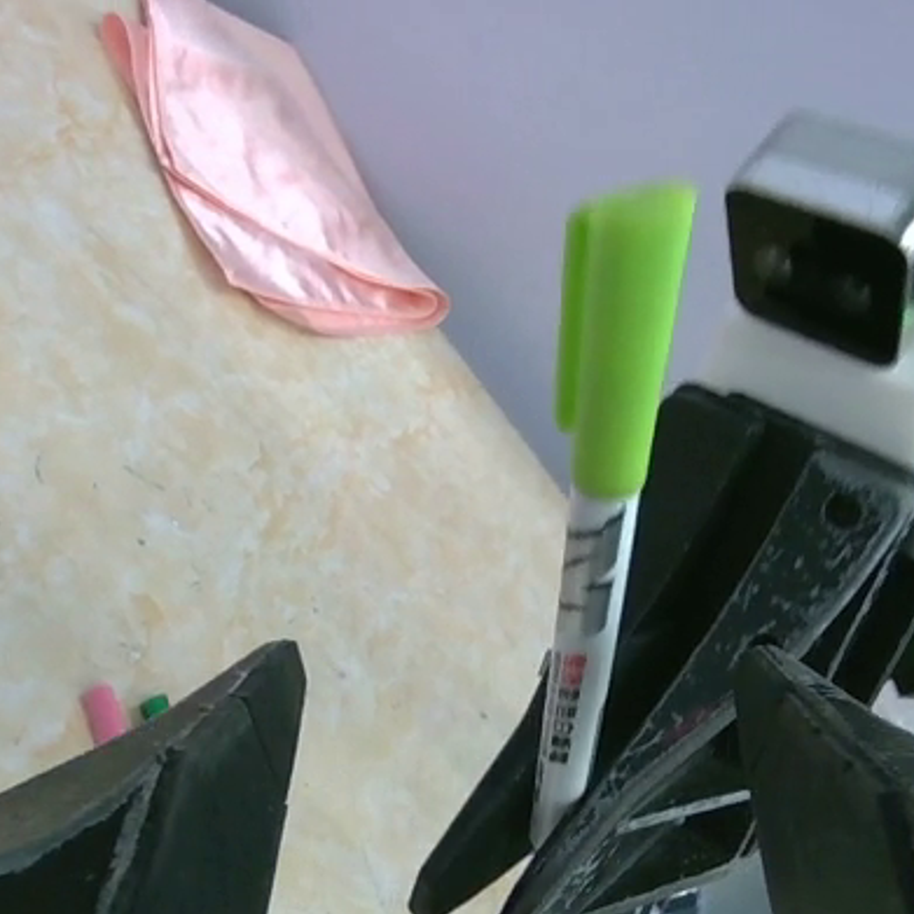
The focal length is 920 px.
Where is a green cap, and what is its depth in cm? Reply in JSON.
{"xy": [632, 234], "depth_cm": 9.7}
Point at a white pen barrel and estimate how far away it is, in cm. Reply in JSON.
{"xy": [601, 524], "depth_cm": 12.5}
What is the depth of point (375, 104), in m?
0.786
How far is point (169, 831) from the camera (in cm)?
9.3
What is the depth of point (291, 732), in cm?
14.3
